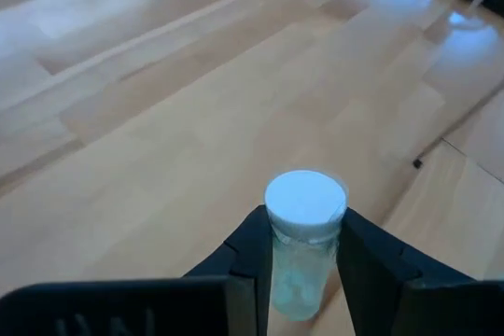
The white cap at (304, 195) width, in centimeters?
~2.5 centimeters

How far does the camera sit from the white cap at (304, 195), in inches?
~3.8 inches

